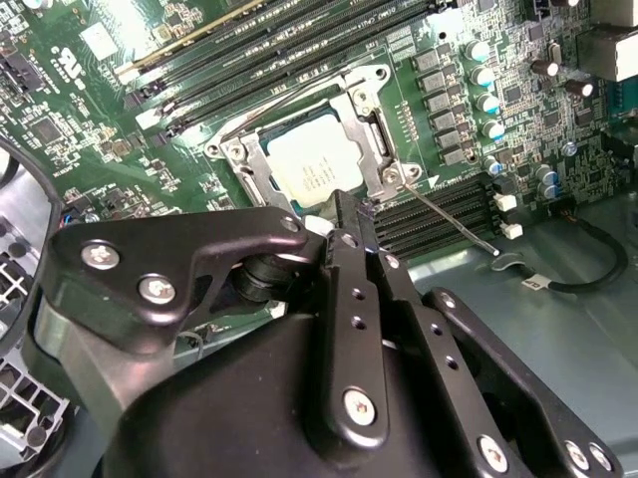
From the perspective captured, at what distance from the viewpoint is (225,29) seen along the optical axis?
17.7 centimetres

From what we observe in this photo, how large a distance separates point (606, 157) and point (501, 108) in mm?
71

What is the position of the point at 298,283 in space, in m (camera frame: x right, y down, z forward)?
(-0.005, 0.013, 0.113)

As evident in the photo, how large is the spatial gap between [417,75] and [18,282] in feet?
0.88

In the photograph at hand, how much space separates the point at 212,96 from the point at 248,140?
0.03m

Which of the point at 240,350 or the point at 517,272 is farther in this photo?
the point at 517,272

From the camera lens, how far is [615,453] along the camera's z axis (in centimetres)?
13.7

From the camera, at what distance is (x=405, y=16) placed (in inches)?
6.96

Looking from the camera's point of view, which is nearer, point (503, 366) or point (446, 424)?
point (446, 424)

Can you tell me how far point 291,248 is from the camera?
0.352 ft

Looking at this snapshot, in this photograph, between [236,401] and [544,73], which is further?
[544,73]

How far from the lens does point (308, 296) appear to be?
10.7 centimetres

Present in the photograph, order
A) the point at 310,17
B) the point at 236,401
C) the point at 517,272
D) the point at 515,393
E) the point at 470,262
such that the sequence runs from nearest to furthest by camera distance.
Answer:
1. the point at 236,401
2. the point at 515,393
3. the point at 310,17
4. the point at 517,272
5. the point at 470,262

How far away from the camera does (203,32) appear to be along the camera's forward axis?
179mm

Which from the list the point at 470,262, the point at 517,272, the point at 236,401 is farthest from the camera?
the point at 470,262

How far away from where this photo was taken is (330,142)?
0.655 feet

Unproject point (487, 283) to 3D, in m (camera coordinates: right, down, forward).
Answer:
(0.097, 0.027, 0.224)

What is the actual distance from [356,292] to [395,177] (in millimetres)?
131

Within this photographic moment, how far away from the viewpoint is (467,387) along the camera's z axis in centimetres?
7.9

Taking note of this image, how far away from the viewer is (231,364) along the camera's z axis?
0.07m

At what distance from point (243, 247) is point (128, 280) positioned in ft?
0.10

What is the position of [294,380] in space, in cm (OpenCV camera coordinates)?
(-0.4, 2.6, 7.1)

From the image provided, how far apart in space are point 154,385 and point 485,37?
0.652ft
